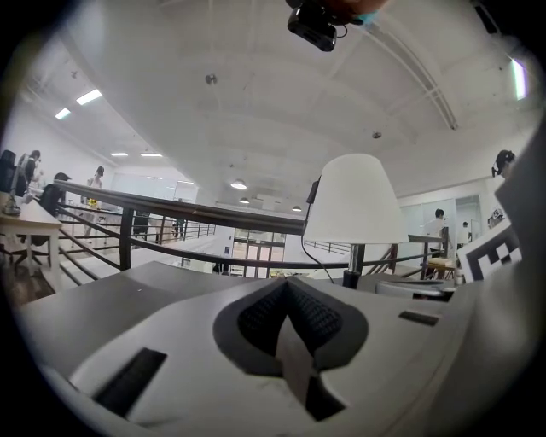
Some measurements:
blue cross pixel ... Not visible.
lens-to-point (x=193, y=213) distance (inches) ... 20.8
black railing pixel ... (x=171, y=205)
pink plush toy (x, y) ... No pink plush toy in view.
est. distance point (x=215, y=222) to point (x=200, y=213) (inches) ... 3.2
